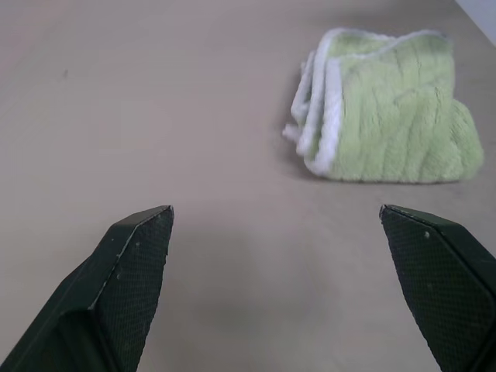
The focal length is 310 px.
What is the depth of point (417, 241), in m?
0.08
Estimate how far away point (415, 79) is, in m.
0.20
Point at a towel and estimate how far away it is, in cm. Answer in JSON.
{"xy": [387, 108], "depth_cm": 18.9}
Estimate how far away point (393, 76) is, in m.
0.21
